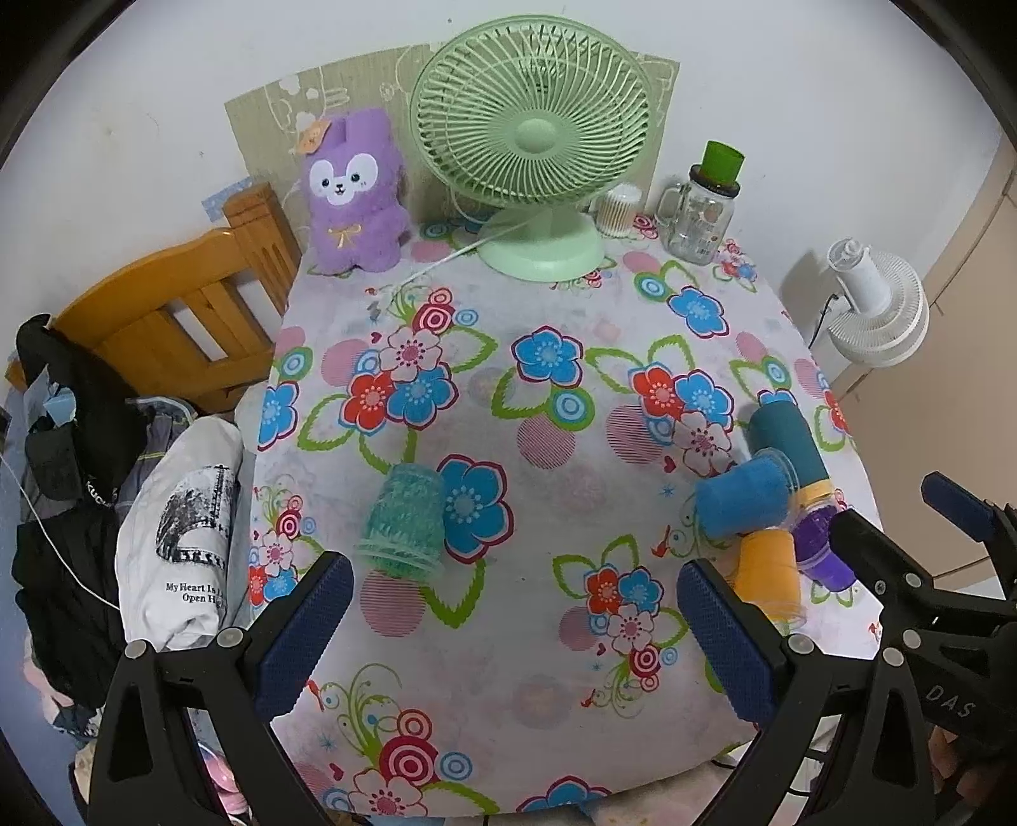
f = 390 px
- At which pixel can you see the purple plush toy, and how far away, in cm? Format: JSON
- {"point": [355, 189], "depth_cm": 36}
- Before I pick it up, is the teal-green cup at (402, 519) wider than 3cm? Format: JSON
- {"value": true}
